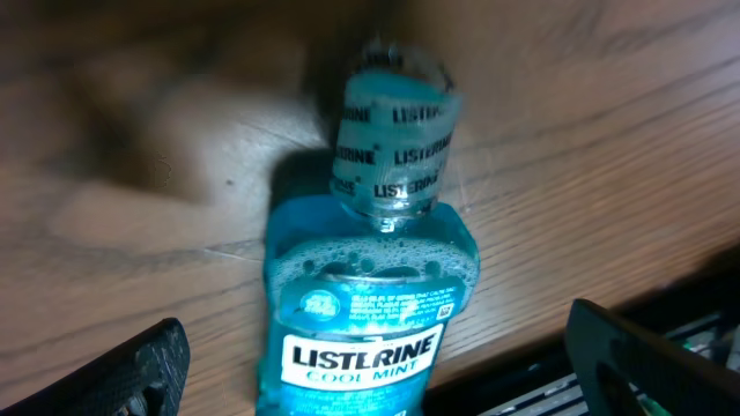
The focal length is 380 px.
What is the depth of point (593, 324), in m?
0.080
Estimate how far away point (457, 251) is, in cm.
10.8
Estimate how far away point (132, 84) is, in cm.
10.5
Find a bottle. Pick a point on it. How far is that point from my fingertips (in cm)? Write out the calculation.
Where the fingertips would meet: at (365, 344), depth ≈ 9.5 cm
Bottle: at (374, 260), depth ≈ 10.2 cm
Forward = object depth − fingertip depth = 10.2 − 9.5 = 0.7 cm
Right of the fingertips ≈ 0.2 cm
Down from the fingertips ≈ -2.0 cm
Straight-line distance = √(forward² + right² + down²) = √(0.7² + 0.2² + (-2.0)²) = 2.1 cm
